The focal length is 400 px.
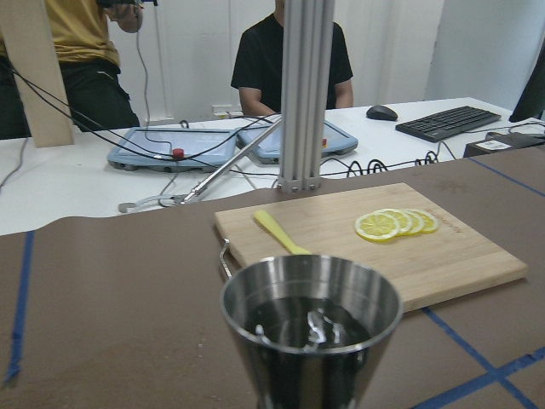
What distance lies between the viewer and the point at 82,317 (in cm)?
40.1

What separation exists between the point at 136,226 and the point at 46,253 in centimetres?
11.4

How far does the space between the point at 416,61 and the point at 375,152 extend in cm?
154.6

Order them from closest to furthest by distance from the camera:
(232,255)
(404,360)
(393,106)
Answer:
(404,360), (232,255), (393,106)

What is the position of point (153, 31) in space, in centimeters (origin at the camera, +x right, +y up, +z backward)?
(-66.2, 97.5, -219.6)

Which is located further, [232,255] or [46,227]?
[46,227]

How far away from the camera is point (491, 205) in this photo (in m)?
0.64

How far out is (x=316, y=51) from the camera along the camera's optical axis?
0.55 meters

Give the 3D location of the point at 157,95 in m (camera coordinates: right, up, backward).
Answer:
(-0.687, 0.667, -2.366)

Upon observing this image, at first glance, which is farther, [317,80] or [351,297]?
[317,80]

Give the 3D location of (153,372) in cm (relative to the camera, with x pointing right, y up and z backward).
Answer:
(-10.5, -14.6, -34.9)

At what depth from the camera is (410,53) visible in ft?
7.76

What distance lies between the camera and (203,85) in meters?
2.45

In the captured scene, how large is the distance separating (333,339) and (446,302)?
1.174 ft

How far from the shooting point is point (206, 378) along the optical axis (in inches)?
13.62

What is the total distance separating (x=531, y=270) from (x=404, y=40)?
7.300 feet

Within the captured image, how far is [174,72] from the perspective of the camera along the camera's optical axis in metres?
2.34

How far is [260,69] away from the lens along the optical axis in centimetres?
161.7

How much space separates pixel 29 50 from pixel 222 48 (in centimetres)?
158.9

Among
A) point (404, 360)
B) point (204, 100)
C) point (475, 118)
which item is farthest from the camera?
point (204, 100)

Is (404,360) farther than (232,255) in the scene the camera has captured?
No

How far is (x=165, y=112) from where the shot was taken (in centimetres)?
243.4
